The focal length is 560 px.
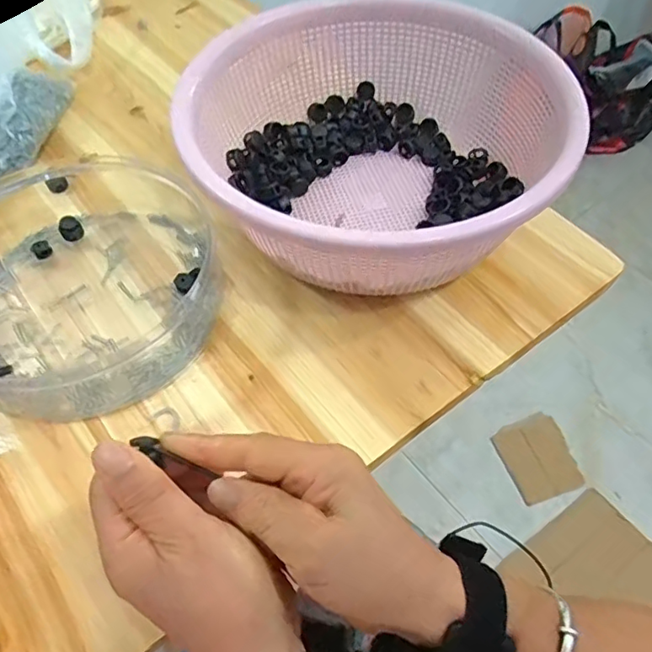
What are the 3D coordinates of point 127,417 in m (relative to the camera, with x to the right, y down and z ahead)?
(-0.131, 0.061, 0.375)

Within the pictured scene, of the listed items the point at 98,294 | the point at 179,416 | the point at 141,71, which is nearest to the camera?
the point at 179,416

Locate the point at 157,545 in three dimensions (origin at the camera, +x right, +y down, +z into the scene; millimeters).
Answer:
(-71, 93, 236)

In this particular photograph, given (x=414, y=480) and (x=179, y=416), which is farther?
(x=414, y=480)

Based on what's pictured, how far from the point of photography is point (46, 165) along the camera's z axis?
52.4 centimetres

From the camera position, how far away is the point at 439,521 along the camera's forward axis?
1084 millimetres

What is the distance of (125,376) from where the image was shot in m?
0.387

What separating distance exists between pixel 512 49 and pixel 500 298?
0.188 meters

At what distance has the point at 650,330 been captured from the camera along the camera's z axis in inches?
52.07

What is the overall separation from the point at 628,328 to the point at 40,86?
49.41 inches

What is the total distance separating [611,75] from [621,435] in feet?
3.396

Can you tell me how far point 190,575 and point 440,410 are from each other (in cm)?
19.9

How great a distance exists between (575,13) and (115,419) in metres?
1.422

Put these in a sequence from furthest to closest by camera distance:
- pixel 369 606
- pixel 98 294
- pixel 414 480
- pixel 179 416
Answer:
pixel 414 480 > pixel 98 294 > pixel 179 416 > pixel 369 606

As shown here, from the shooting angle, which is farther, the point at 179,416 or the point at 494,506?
the point at 494,506

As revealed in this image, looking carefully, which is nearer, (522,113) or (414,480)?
(522,113)

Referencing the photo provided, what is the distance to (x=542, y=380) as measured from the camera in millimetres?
1294

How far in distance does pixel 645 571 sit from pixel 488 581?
98.4cm

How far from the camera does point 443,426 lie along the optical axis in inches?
46.92

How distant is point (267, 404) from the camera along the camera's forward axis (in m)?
0.374

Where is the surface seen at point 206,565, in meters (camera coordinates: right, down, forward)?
(-0.049, 0.099, 0.229)

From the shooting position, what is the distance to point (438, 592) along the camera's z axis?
0.237 meters

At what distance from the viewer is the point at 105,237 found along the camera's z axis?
470mm
